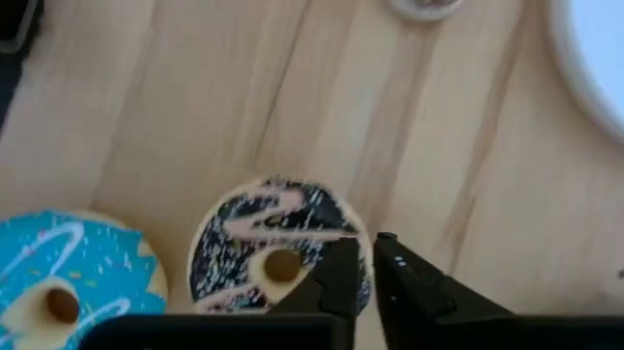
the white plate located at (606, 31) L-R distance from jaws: right: 14.4 cm
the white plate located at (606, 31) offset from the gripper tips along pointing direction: 11.3 cm
